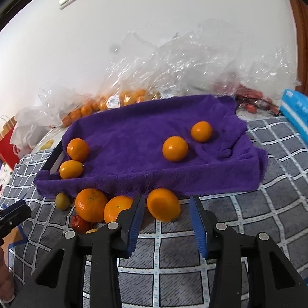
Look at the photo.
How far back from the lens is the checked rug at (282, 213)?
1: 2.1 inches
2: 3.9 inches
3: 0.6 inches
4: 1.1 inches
2
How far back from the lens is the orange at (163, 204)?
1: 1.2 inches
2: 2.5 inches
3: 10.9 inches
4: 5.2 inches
4
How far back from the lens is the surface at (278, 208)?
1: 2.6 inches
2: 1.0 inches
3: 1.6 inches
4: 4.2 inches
4
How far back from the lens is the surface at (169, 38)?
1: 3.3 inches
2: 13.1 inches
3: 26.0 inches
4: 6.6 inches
2
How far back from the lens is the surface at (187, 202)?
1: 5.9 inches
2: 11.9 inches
1
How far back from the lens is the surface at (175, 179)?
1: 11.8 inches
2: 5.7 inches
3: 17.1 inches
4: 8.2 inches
2
